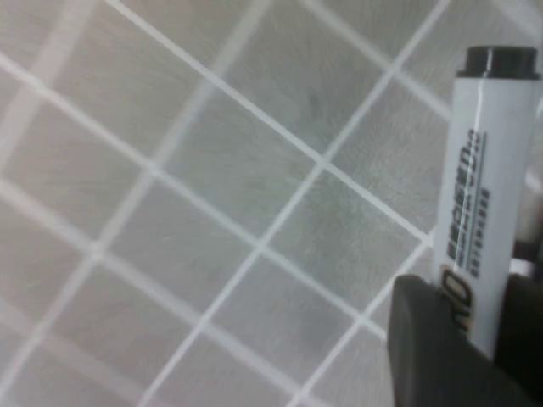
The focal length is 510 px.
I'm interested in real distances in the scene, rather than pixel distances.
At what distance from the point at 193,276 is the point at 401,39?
0.120 metres

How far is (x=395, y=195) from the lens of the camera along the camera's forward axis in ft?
0.647

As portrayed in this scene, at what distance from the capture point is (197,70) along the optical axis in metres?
0.192

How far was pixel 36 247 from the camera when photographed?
0.207 meters

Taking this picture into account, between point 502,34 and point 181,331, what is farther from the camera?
point 181,331

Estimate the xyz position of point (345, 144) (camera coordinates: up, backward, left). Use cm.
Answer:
(2.5, -19.5, -3.1)

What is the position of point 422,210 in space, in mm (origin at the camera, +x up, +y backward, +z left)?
(-1, -198, -60)

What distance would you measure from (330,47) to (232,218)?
0.243 feet

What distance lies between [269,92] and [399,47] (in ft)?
0.163

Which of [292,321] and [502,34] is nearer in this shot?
[502,34]

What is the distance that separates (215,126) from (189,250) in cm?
5.0

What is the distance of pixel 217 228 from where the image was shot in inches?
7.99

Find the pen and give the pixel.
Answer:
(479, 186)

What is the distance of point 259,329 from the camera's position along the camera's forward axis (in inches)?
8.23

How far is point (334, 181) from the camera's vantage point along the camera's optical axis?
0.198m

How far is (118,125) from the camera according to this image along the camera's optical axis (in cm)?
19.7

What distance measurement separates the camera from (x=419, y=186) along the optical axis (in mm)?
196

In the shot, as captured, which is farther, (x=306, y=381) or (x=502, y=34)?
(x=306, y=381)
